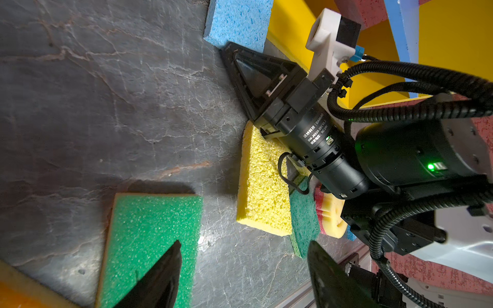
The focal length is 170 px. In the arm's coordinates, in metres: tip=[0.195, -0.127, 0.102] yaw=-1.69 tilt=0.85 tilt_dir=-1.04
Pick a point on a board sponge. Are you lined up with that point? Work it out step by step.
Board sponge: pixel (264, 212)
Where the gripper would land if lowered straight down: (183, 216)
Gap right in the image ≈ 0.076 m
Gap up in the image ≈ -0.007 m (measured in the arm's xy plane; from this camera angle, the point appears above the landing spot)
Image right, in the arm's axes = (cos(yaw), sin(yaw)) = (cos(-1.69), sin(-1.69)) = (-0.119, -0.993)
Image up, in the arm's axes = (-sin(yaw), cos(yaw)) = (0.993, -0.119)
Move = gap right · image right + gap up · image up = 0.076 · (-0.119, -0.993) + (-0.007) · (0.993, -0.119) = (-0.016, -0.075) m
Target = tip + move = (0.195, -0.127) + (-0.016, -0.075) = (0.179, -0.202) m
Length of the move = √((-0.016)² + (-0.075)²) = 0.077 m
Lined up (within 0.02 m)? 0.077 ≥ 0.02, so no
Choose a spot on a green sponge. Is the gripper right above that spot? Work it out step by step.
Green sponge: pixel (303, 217)
Where the gripper would land if lowered straight down: (183, 216)
Gap right in the image ≈ 0.207 m
Gap up in the image ≈ -0.050 m
Image right, in the arm's axes = (cos(yaw), sin(yaw)) = (cos(-1.69), sin(-1.69)) = (-0.119, -0.993)
Image up, in the arm's axes = (-sin(yaw), cos(yaw)) = (0.993, -0.119)
Move = gap right · image right + gap up · image up = 0.207 · (-0.119, -0.993) + (-0.050) · (0.993, -0.119) = (-0.074, -0.200) m
Target = tip + move = (0.195, -0.127) + (-0.074, -0.200) = (0.121, -0.327) m
Length of the move = √((-0.074)² + (-0.200)²) = 0.213 m
Lined up (within 0.02 m)? 0.213 ≥ 0.02, so no
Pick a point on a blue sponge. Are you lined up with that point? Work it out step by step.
Blue sponge: pixel (237, 22)
Where the gripper would land if lowered straight down: (183, 216)
Gap right in the image ≈ 0.063 m
Gap up in the image ≈ 0.188 m
Image right, in the arm's axes = (cos(yaw), sin(yaw)) = (cos(-1.69), sin(-1.69)) = (-0.119, -0.993)
Image up, in the arm's axes = (-sin(yaw), cos(yaw)) = (0.993, -0.119)
Move = gap right · image right + gap up · image up = 0.063 · (-0.119, -0.993) + 0.188 · (0.993, -0.119) = (0.179, -0.085) m
Target = tip + move = (0.195, -0.127) + (0.179, -0.085) = (0.374, -0.212) m
Length of the move = √(0.179² + (-0.085)²) = 0.198 m
Lined up (within 0.02 m)? 0.198 ≥ 0.02, so no
